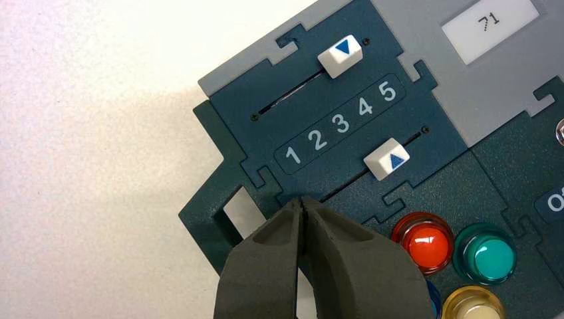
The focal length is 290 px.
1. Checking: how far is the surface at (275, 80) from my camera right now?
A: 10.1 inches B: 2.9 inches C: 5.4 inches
C
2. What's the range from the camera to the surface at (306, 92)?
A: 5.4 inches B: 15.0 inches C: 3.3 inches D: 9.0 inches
A
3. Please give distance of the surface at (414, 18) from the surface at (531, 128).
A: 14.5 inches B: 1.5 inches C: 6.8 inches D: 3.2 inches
D
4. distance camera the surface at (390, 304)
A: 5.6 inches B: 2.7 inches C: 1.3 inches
B
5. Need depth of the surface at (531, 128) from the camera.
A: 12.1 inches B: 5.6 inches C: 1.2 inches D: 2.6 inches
B
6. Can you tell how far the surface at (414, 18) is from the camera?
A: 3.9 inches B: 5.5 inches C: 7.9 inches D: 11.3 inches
B
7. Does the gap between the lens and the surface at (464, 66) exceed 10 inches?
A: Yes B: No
B
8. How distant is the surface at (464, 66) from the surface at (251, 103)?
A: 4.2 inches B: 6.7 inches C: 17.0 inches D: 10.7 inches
A
